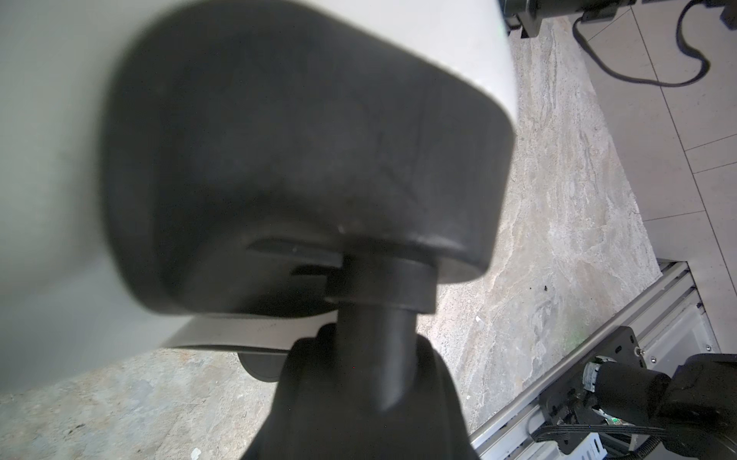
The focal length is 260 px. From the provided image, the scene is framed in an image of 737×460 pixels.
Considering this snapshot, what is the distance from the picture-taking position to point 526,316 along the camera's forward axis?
0.341 m

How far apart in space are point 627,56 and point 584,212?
0.281 meters

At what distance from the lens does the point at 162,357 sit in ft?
0.686

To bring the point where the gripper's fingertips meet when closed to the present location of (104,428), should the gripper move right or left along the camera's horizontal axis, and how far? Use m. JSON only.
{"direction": "left", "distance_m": 0.188}

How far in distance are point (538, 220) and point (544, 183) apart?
5.7 cm

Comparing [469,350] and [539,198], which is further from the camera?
[539,198]

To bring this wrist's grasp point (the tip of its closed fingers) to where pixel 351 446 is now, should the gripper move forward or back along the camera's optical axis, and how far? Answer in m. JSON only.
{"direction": "back", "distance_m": 0.048}

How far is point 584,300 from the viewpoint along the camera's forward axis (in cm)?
38.3

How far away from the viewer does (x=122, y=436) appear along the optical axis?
0.195m

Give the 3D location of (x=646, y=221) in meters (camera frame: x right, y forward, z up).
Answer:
(0.560, 0.498, 0.040)

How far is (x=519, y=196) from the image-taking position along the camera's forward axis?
36.5 centimetres

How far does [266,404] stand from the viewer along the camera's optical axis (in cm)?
22.9

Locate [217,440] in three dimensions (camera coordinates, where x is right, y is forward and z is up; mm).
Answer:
(-115, 214, -153)

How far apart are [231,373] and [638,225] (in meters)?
0.656

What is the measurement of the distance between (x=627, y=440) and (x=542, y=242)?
0.956 feet

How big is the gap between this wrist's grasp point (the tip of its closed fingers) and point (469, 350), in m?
0.259

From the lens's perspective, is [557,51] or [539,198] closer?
[539,198]

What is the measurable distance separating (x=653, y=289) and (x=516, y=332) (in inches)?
12.57

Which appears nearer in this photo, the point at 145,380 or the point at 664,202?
the point at 145,380

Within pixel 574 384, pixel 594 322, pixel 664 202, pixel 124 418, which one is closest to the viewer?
pixel 124 418

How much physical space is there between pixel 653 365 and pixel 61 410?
715 millimetres

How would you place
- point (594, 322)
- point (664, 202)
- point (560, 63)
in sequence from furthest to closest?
point (664, 202), point (560, 63), point (594, 322)

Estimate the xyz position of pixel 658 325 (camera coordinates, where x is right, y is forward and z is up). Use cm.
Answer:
(50.2, 42.8, -12.7)

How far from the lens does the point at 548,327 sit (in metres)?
0.352

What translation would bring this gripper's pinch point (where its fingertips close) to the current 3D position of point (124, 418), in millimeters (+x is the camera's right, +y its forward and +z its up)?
(-177, 103, -74)

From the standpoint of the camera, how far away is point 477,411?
0.299 meters

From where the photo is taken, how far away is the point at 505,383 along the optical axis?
1.042 feet
